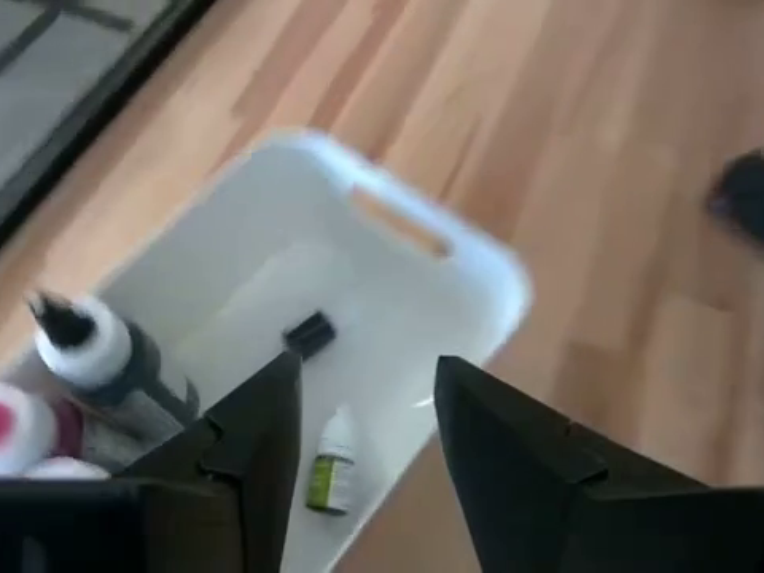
[request] Determine the axial distance between the fingertips and the white tray at (x=457, y=287).
[reply] 0.132 metres
[request] Which way should the end effector shift to line up with the white tray at (x=457, y=287), left or right?
[reply] right
